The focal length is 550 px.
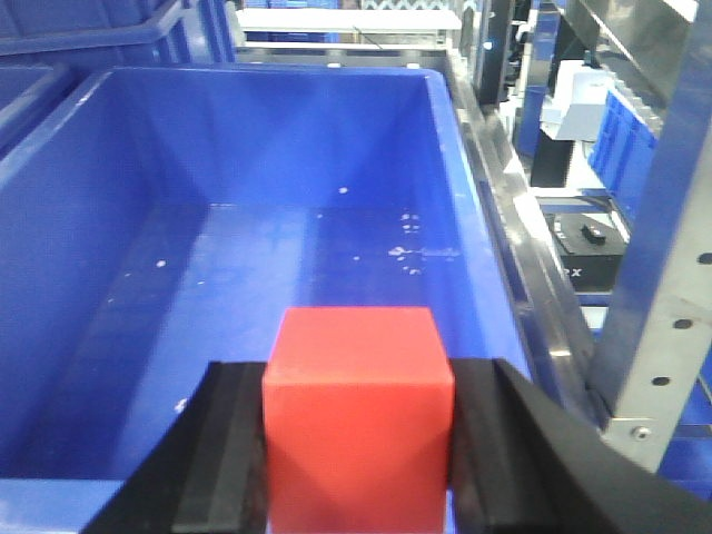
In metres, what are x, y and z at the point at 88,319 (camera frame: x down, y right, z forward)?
(0.064, -0.243, 0.510)

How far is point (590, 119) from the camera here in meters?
1.50

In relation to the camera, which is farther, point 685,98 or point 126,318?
point 126,318

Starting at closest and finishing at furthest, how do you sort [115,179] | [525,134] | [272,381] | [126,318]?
[272,381] → [126,318] → [115,179] → [525,134]

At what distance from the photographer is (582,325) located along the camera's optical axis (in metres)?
0.52

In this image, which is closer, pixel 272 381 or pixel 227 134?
pixel 272 381

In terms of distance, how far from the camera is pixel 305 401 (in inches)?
3.83

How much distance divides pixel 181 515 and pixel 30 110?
0.54 meters

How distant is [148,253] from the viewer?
595 mm

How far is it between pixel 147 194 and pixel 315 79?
0.24 metres

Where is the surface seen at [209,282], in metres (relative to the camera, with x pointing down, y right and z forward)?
(0.033, -0.147, 0.561)

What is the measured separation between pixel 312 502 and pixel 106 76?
21.98 inches

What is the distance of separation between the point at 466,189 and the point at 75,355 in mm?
359

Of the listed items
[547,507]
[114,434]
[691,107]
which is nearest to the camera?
[547,507]

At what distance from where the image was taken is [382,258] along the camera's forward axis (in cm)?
59.3

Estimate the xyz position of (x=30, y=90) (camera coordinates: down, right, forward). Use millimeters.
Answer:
(-149, -304, 526)

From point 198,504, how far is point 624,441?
418mm

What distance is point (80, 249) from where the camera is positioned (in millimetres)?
500

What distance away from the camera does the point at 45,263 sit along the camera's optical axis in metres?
0.45

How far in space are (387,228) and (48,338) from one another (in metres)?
0.35

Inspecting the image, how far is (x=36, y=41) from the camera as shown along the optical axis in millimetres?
575

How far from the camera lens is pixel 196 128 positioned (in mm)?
611
